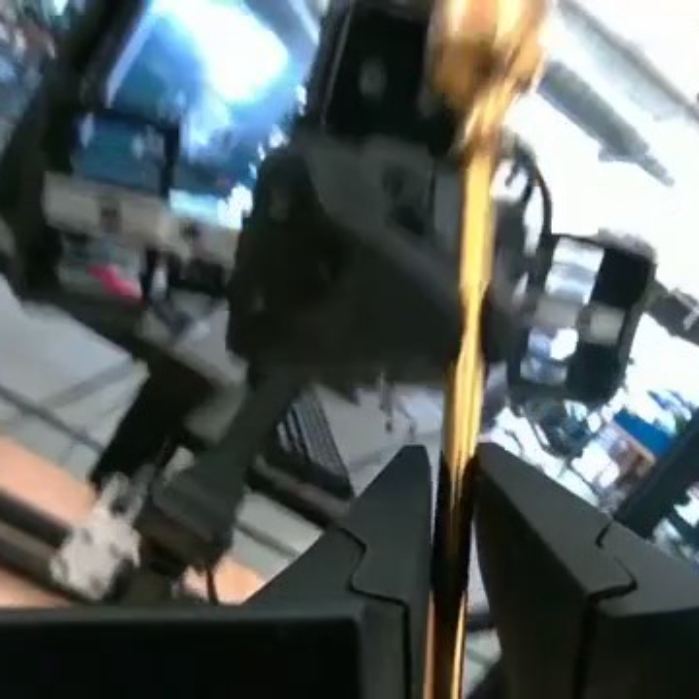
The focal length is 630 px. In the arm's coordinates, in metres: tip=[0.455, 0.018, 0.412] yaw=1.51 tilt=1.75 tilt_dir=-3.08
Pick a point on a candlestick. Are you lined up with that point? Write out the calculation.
Candlestick: at (468, 352)
Going straight down, the gripper lands at: (443, 466)
Gap right in the picture ≈ -0.007 m, after correcting for the viewing angle (in raw pixels, the point is right of the landing spot)
Gap up in the picture ≈ 0.003 m
Picture right, in the arm's axes = (cos(yaw), sin(yaw)) = (cos(1.51), sin(1.51)) = (0.061, 0.998)
Picture up, in the arm's axes = (-sin(yaw), cos(yaw)) = (-0.998, 0.061)
Move = gap right × picture right + gap up × picture up = -0.007 × (0.061, 0.998) + 0.003 × (-0.998, 0.061) = (-0.003, -0.007) m
New position = tip + move = (0.455, 0.018) + (-0.003, -0.007) = (0.452, 0.011) m
Distance to move = √((-0.003)² + (-0.007)²) = 0.008 m
Lined up (within 0.02 m)? 0.008 < 0.02, so yes
